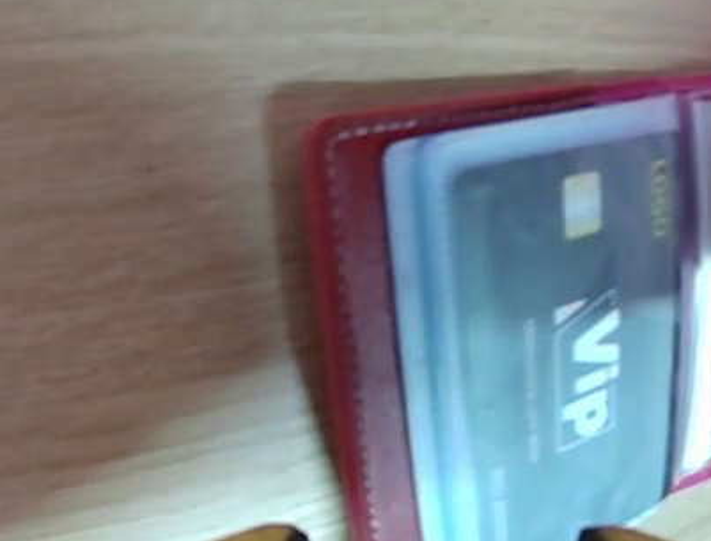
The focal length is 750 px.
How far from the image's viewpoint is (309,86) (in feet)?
0.37

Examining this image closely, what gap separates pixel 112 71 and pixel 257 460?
0.07 metres

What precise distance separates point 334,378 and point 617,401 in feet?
0.20

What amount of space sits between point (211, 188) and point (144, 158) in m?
0.01

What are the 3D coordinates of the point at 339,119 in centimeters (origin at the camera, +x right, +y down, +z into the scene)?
(-0.2, -2.2, 10.9)

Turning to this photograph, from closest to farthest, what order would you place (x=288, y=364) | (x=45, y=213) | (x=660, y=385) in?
(x=45, y=213)
(x=288, y=364)
(x=660, y=385)

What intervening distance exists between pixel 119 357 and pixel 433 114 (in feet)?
0.20

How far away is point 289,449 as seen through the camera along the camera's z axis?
0.411 feet

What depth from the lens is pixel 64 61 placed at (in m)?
0.10

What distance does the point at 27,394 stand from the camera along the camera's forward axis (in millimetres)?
104

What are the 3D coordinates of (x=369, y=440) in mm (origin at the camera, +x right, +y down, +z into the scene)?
(2, 28, 121)

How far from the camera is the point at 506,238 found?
0.12 metres

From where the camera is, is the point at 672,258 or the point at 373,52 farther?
the point at 672,258

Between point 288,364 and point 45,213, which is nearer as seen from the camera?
point 45,213

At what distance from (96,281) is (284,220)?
0.101 feet

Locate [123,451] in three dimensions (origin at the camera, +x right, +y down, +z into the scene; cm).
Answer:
(-3.7, 2.9, 11.2)

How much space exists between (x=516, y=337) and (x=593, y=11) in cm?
6.3

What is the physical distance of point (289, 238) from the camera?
0.383 ft

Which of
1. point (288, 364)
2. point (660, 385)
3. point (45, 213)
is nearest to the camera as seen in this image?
point (45, 213)

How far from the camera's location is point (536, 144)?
0.394 ft

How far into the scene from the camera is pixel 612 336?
13.7cm

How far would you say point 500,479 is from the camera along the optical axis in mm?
133

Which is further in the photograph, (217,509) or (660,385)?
(660,385)
